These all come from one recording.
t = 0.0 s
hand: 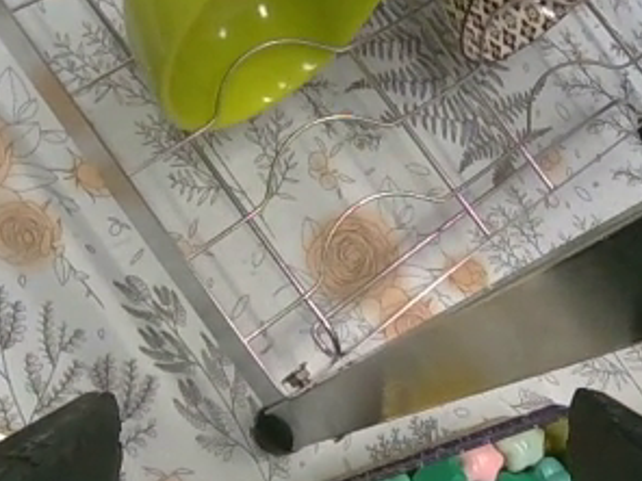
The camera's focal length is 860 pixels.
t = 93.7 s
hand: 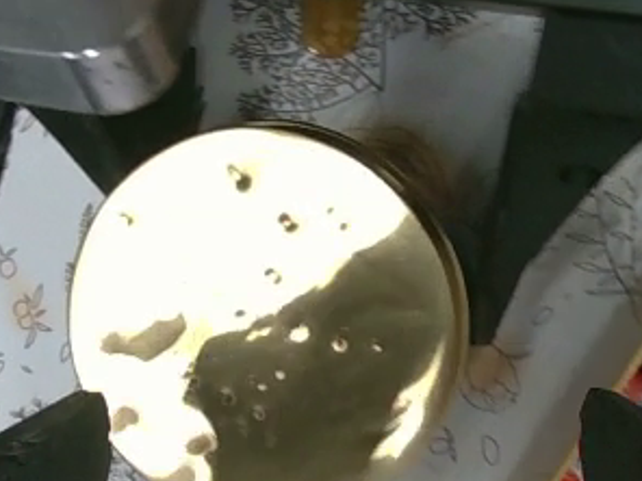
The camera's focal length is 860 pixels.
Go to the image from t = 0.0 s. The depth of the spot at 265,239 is 37.6 cm.
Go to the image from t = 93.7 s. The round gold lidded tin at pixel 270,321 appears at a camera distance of 16.9 cm.
